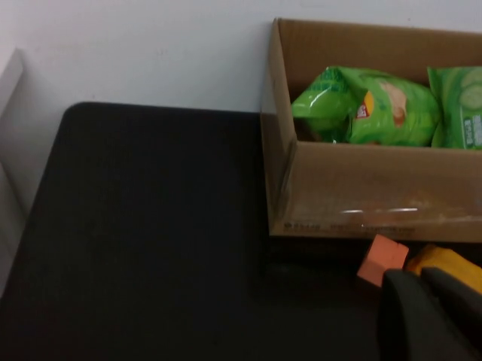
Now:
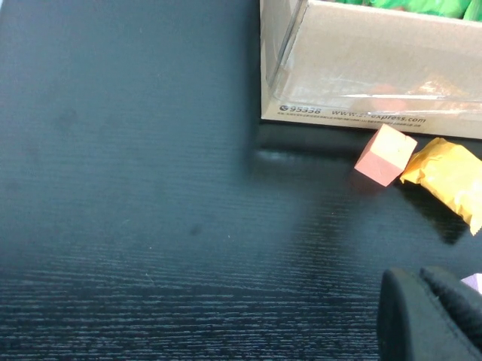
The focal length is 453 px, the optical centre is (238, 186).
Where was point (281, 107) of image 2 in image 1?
[285, 225]
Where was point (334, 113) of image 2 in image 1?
[332, 227]
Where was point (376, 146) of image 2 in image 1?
[373, 254]
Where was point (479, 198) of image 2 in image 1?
hidden
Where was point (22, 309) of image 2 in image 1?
out of view
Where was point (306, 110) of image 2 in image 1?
[308, 226]
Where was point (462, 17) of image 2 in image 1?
[429, 144]
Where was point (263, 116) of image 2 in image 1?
[270, 233]
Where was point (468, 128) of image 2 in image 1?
[455, 234]
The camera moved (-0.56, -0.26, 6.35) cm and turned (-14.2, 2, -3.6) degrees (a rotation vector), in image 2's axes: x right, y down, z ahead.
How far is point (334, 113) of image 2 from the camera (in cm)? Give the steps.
Match in image 1: (332, 227)
Lens distortion: small
Without the rotation = (332, 227) rotated by (14.2, -2, 3.6) degrees = (317, 120)
Shift in x = 317 − 334 = -17 px
Pixels from centre = 317 − 238 = 79 px
Depth = (focal length × move right − pixels from centre × move ahead) ÷ shift = (453 × (-0.56) − 79 × 6.35) ÷ (-17) = (-253.68 − 501.65) ÷ (-17) = -755.33 ÷ (-17) = 44.4 cm
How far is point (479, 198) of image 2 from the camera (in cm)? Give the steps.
Match in image 1: hidden, so can't triangulate
Depth by eye ≈ 42.4 cm
